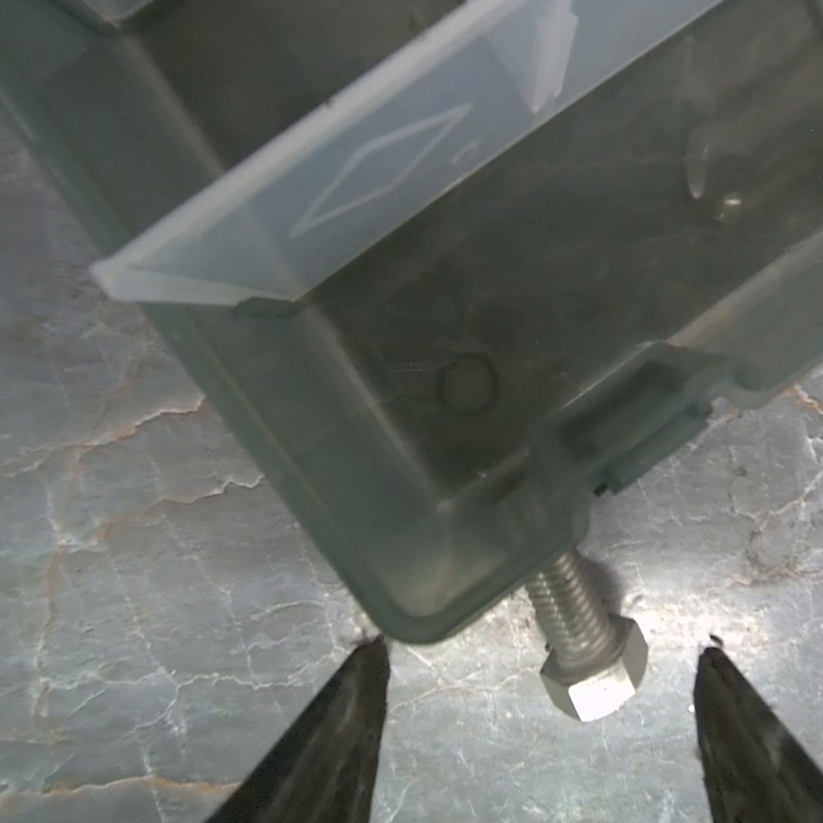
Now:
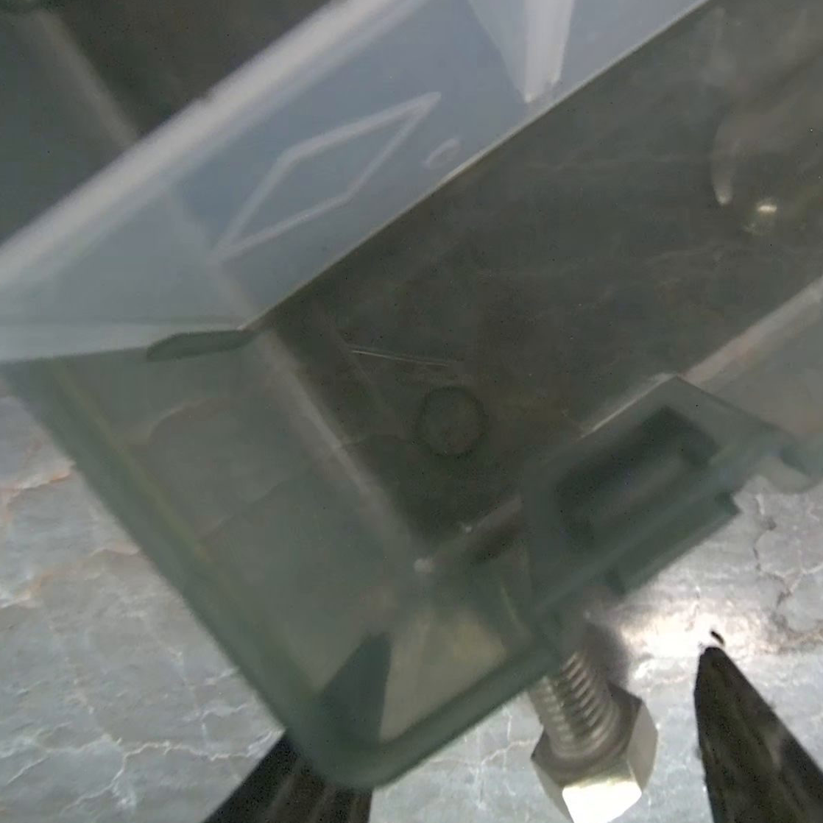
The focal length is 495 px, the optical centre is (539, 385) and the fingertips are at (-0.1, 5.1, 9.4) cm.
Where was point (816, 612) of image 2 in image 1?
[783, 549]
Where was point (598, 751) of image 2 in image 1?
[598, 658]
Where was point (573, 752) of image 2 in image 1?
[576, 661]
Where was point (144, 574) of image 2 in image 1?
[200, 520]
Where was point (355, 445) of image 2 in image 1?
[386, 404]
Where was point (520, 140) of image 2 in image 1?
[525, 145]
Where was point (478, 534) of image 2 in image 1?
[491, 479]
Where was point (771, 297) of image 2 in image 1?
[737, 275]
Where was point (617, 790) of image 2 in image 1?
[615, 686]
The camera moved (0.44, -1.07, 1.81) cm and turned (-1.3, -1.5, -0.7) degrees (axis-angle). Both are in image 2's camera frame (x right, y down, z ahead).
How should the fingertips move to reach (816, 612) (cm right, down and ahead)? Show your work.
Match in image 1: (783, 549)
Lens distortion: small
With the camera's turn undone = (783, 549) rotated by (1.3, 1.5, 0.7) degrees = (795, 542)
Disparity in y = 542 − 612 = -70 px
Pixels from centre = 542 − 385 = 157 px
Depth = (focal length × move down − pixels from centre × move ahead) / disparity = (495 × (-1.07) − 157 × 1.81) / (-70) = (-529.65 − 284.17) / (-70) = -813.82 / (-70) = 11.6 cm
Right of the camera ≈ 6.5 cm
Down from the camera ≈ 5.0 cm
Offset = (right, down, depth) − fingertips = (6.5, 5.0, 11.6) − (-0.1, 5.1, 9.4) = (6.6, -0.1, 2.2) cm
Is that point where the fingertips would close? no
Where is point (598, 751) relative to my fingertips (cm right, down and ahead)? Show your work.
Match in image 1: (598, 658)
Lens distortion: small
With the camera's turn undone = (598, 658) rotated by (1.3, 1.5, 0.7) degrees = (607, 645)
Disparity in y = 645 − 751 = -106 px
Pixels from centre = 645 − 385 = 260 px
Depth = (focal length × move down − pixels from centre × move ahead) / disparity = (495 × (-1.07) − 260 × 1.81) / (-106) = (-529.65 − 470.6) / (-106) = -1000.25 / (-106) = 9.4 cm
Right of the camera ≈ 1.1 cm
Down from the camera ≈ 6.5 cm
Offset = (right, down, depth) − fingertips = (1.1, 6.5, 9.4) − (-0.1, 5.1, 9.4) = (1.2, 1.4, 0.0) cm
Is that point where the fingertips would close? maybe
